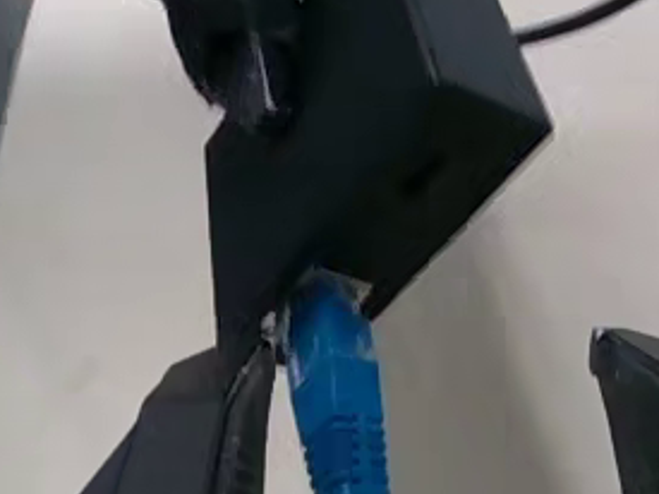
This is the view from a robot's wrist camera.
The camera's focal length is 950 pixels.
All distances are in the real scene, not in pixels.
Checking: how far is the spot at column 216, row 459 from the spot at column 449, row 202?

6.4 centimeters

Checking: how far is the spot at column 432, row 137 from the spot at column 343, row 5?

2.9 centimeters

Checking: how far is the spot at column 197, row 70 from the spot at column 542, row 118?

6.1 centimeters

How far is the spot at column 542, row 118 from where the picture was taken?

12.0 centimeters

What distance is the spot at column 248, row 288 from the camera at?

13.8 centimeters

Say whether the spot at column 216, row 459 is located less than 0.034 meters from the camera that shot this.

nope

